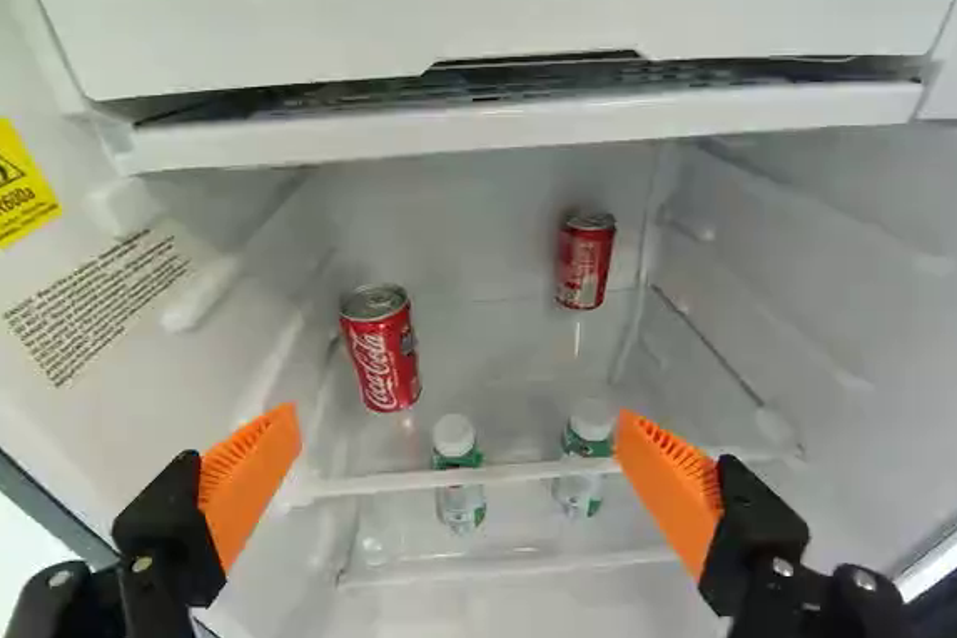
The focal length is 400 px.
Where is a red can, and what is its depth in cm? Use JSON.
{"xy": [383, 349], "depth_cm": 31.1}
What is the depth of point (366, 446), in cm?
50.4
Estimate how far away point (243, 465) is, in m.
0.133
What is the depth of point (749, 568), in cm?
10.5
